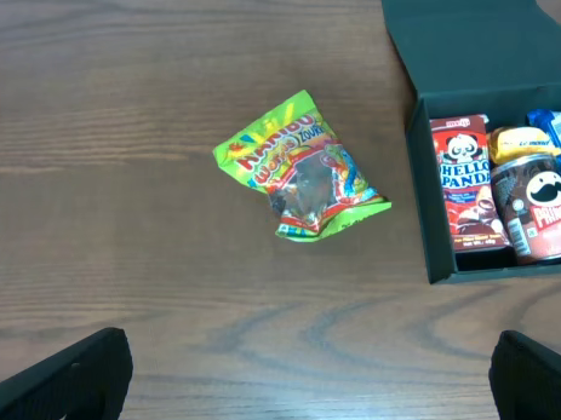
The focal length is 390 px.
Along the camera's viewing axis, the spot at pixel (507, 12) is 0.479 meters out.
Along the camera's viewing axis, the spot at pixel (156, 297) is 0.445 meters out.
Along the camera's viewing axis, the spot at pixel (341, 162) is 0.421 meters out.
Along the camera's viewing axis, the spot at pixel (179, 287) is 0.444 meters out.
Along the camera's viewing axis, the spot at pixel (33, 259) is 0.476 meters out.
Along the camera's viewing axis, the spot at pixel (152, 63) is 0.537 meters out.
